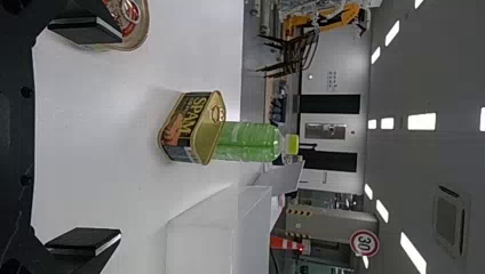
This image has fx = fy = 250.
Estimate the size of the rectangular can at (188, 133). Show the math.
True size: about 9.5 cm
Endpoints: (179, 161), (204, 92)
Size in the image = sqrt((204 - 179)^2 + (161 - 92)^2) = 73 px
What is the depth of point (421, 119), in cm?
425.3
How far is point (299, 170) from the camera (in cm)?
108.1
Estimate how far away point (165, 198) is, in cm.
31.1
